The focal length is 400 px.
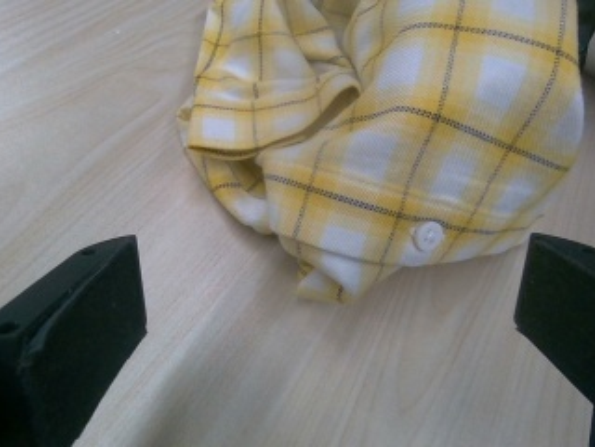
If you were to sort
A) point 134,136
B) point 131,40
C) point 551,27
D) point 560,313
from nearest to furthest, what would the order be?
1. point 560,313
2. point 551,27
3. point 134,136
4. point 131,40

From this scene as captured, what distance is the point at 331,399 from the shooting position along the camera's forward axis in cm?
14.2

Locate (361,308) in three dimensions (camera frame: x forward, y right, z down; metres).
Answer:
(0.163, 0.026, 0.034)

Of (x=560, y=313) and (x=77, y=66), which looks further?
(x=77, y=66)

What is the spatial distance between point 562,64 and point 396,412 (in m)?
0.124

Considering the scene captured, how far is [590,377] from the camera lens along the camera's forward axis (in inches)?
2.96

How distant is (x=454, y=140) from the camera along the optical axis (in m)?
0.118

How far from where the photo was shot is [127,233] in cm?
15.4

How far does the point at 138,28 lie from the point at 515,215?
20.4 cm

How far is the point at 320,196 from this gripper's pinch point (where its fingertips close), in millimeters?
17

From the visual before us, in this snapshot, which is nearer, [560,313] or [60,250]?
[560,313]

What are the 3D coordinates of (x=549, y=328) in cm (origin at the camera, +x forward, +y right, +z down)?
(8.4, 5.2, 2.2)

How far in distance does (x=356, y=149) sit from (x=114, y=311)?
3.03 inches

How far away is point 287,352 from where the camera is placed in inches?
5.77

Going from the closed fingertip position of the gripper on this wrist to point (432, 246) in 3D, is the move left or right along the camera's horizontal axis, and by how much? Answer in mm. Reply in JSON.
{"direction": "right", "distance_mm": 36}

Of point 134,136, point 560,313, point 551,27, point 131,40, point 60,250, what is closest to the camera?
point 560,313

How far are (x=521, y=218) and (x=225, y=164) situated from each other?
0.118m

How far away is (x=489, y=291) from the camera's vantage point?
7.19 inches

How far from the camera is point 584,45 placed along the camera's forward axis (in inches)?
7.52

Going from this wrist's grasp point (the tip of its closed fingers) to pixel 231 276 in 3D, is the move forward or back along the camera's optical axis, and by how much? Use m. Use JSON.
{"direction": "forward", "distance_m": 0.044}

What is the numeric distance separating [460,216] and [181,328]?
0.337ft

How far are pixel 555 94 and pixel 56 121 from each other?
187mm

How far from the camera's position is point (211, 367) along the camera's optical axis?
0.452 feet

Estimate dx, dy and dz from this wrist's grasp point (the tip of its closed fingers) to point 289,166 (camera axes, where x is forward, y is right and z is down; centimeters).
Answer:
(1.6, -1.1, -2.5)

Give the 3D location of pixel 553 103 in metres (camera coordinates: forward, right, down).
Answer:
(0.118, 0.074, -0.035)

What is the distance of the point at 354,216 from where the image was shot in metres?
0.120

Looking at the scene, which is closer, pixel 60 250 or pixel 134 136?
pixel 60 250
